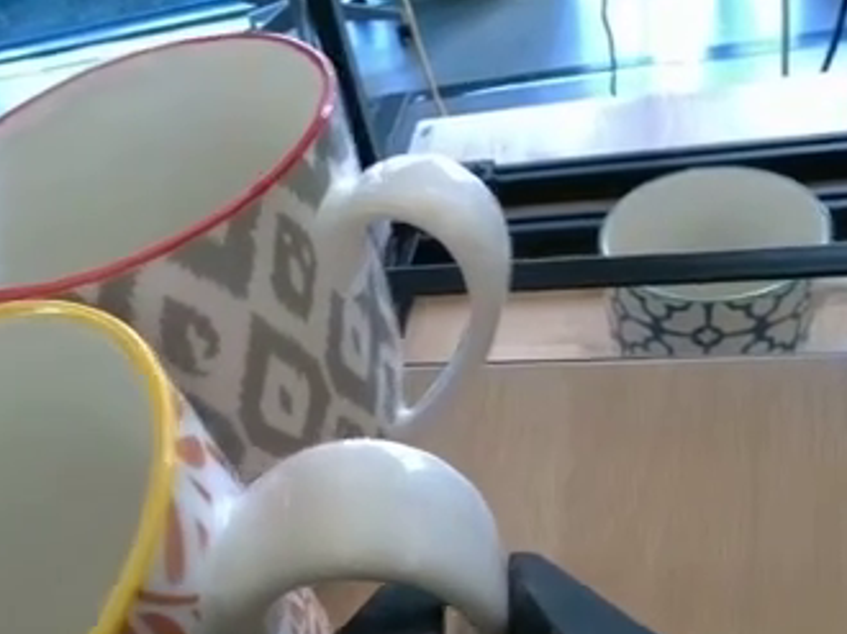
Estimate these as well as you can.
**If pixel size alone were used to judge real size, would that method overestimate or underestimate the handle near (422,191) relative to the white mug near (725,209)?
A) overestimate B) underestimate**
A

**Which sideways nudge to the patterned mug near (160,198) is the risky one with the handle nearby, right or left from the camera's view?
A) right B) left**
A

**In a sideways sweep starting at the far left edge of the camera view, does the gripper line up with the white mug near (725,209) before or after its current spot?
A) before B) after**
B

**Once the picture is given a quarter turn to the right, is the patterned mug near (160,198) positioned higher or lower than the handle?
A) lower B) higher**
B

